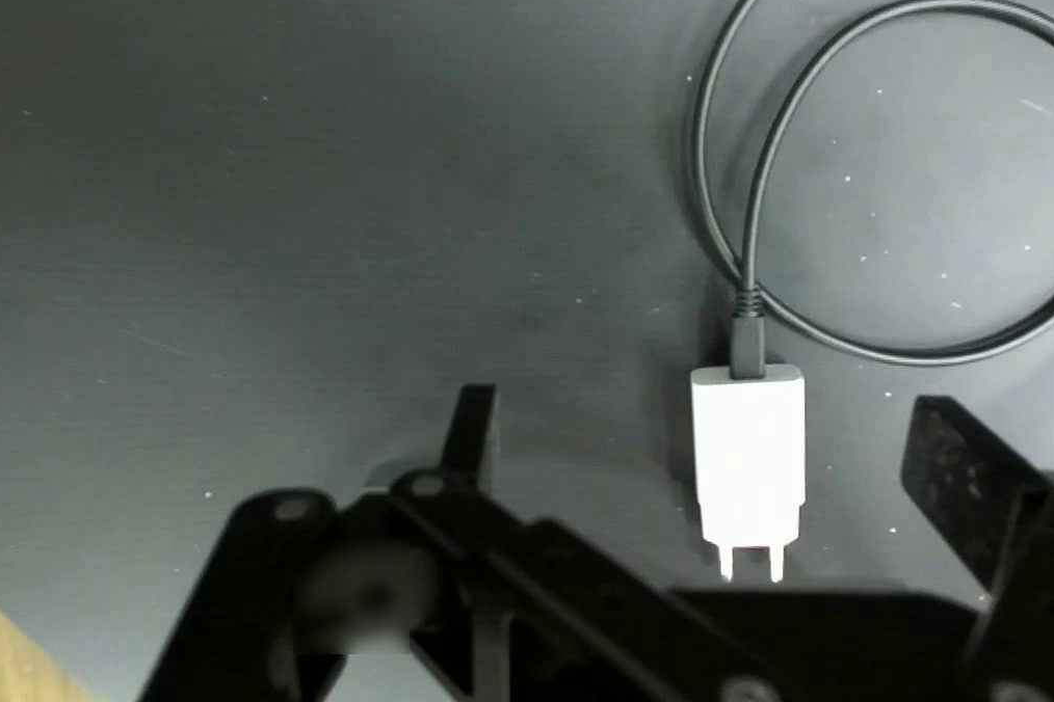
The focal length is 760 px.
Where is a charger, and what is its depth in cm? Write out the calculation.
Position in the image: (748, 456)
Endpoints: (696, 475), (803, 472)
Span in the image = √((803 - 696)² + (475 - 472)²) = 107 px
Physical span ≈ 3.8 cm
Distance = focal length × physical span / span in the image = 760 × 3.8 / 107 = 27.0 cm
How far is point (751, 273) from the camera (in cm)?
26.9
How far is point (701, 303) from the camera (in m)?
0.284
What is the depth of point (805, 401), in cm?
28.8
